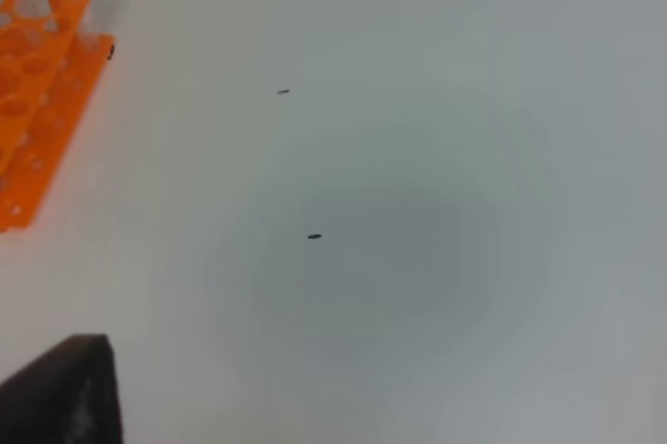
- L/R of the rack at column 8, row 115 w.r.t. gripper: left
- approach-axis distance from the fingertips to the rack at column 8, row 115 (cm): 35.2
